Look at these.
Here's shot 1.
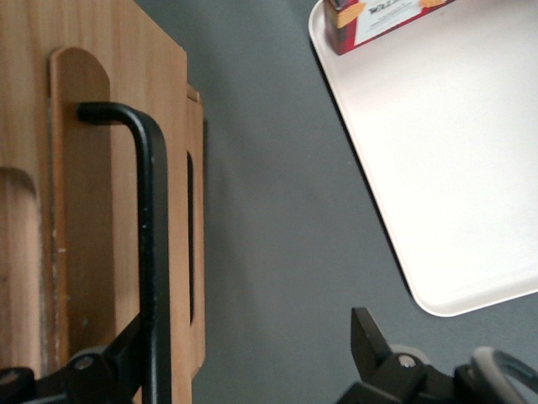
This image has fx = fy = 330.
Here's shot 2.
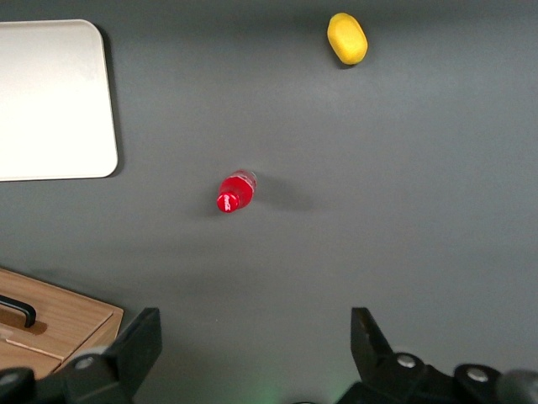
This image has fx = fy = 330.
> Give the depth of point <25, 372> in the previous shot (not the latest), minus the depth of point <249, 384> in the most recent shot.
-0.595 m.
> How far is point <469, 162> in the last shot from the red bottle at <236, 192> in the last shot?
0.446 m.
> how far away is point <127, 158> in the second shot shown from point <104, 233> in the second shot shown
0.156 m.
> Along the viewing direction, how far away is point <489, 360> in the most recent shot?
0.674 m.
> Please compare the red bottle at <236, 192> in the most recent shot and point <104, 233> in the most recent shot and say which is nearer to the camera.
The red bottle at <236, 192> in the most recent shot.
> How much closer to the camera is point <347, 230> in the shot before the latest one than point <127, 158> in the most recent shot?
0.219 m.
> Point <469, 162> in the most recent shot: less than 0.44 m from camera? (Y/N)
N.
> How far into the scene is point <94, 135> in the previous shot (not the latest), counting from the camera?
0.149 m.
